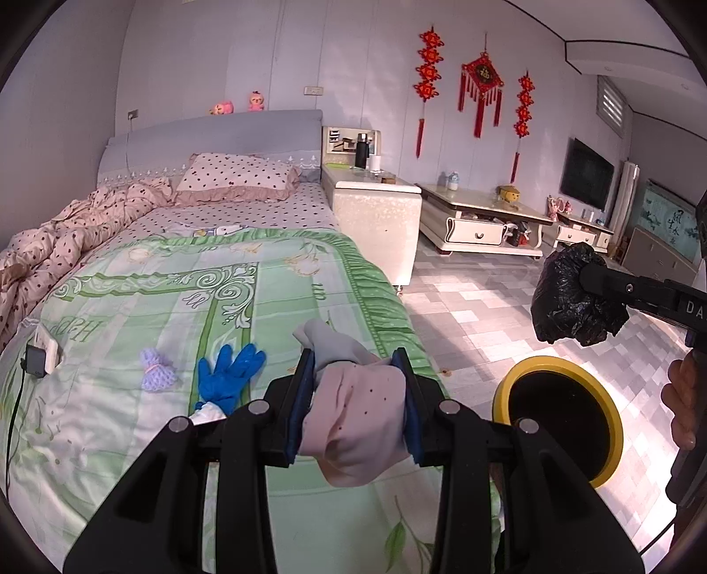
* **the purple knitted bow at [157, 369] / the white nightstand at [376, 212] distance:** 116.5 cm
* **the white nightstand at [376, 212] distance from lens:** 129.4 cm
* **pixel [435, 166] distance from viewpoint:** 235.6 cm
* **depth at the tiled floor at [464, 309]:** 147.6 cm
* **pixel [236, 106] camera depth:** 173.4 cm
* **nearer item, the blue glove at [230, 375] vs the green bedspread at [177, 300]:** the blue glove
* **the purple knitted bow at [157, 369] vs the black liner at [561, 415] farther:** the black liner
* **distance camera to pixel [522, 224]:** 232.4 cm
